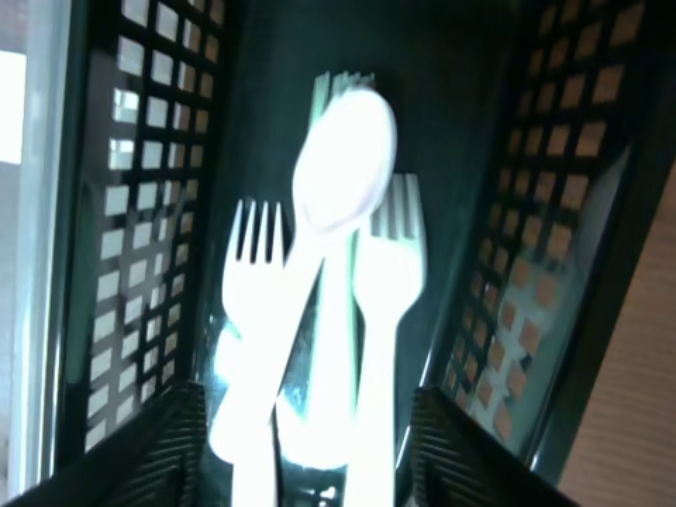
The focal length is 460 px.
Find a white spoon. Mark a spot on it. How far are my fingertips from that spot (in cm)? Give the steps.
Where the fingertips would meet: at (304, 419), depth ≈ 9.5 cm
White spoon: at (345, 161), depth ≈ 15.1 cm
Forward = object depth − fingertip depth = 15.1 − 9.5 = 5.6 cm
Right of the fingertips ≈ 1.3 cm
Down from the fingertips ≈ -6.5 cm
Straight-line distance = √(forward² + right² + down²) = √(5.6² + 1.3² + (-6.5)²) = 8.7 cm
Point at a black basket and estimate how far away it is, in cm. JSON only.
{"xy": [540, 90], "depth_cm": 13.9}
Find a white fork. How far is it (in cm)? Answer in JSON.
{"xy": [251, 276], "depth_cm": 17.4}
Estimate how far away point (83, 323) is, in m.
0.12
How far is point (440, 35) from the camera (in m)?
0.16
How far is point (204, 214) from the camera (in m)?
0.18
